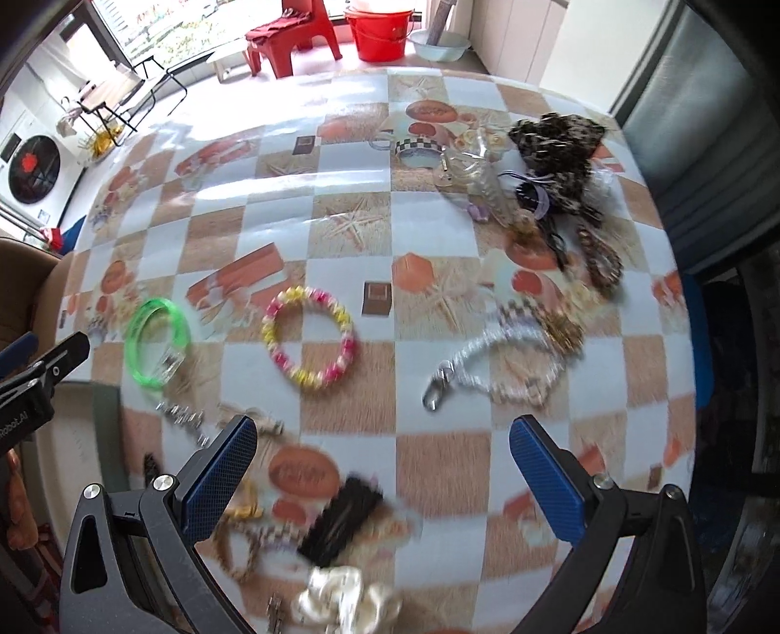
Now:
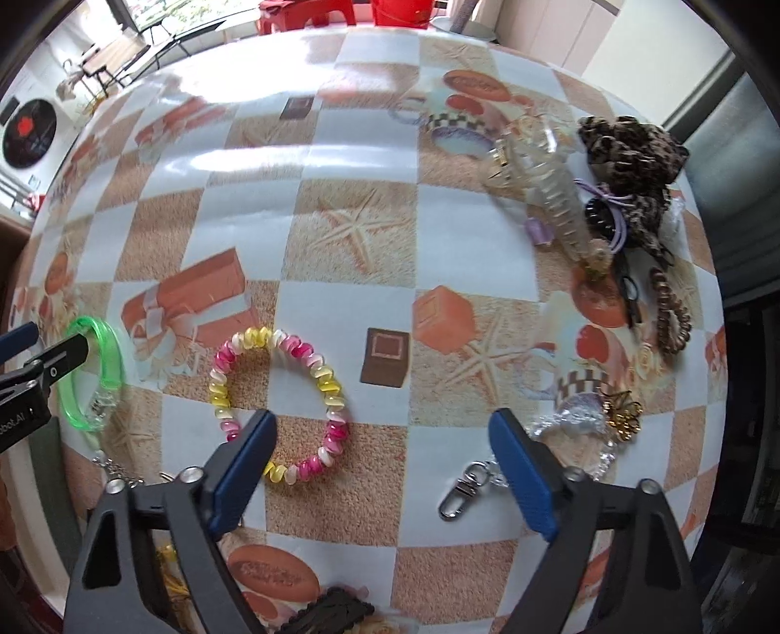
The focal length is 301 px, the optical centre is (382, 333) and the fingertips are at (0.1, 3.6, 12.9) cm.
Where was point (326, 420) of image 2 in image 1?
[340, 341]
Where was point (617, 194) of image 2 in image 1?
[540, 175]
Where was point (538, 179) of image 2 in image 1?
[471, 176]
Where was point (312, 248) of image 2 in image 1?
[326, 238]
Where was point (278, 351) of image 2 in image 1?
[307, 301]
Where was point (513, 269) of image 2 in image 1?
[459, 238]
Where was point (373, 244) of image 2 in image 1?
[364, 232]
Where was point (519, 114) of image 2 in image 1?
[464, 129]
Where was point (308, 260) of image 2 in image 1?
[323, 245]
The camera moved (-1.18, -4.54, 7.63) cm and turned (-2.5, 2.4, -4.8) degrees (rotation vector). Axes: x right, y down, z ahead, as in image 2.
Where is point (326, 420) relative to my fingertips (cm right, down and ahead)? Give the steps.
In image 1: (340, 341)
Lens distortion: small
With the camera's turn undone = (340, 341) rotated by (2.5, -2.4, 4.8) degrees = (327, 324)
Disparity in y = 324 - 420 = -96 px
Pixels from centre = 324 - 333 = -9 px
Depth = (focal length × move down - pixels from centre × move ahead) / disparity = (301 × (-4.54) - (-9) × 7.63) / (-96) = (-1366.54 - (-68.67)) / (-96) = -1297.87 / (-96) = 13.5 cm
Right of the camera ≈ -2.6 cm
Down from the camera ≈ 4.1 cm
From the fingertips = (right, down, depth) - fingertips = (-2.6, 4.1, 13.5) - (0.1, 3.6, 12.9) = (-2.7, 0.5, 0.6) cm
Between the fingers? maybe
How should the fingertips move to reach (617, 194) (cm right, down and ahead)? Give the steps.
In image 1: (540, 175)
Lens distortion: too large to triangulate
Estimated depth ≈ 13.8 cm
Right of the camera ≈ 15.7 cm
Down from the camera ≈ -9.2 cm
From the fingertips = (right, down, depth) - fingertips = (15.7, -9.2, 13.8) - (0.1, 3.6, 12.9) = (15.6, -12.8, 0.9) cm
Between the fingers? no
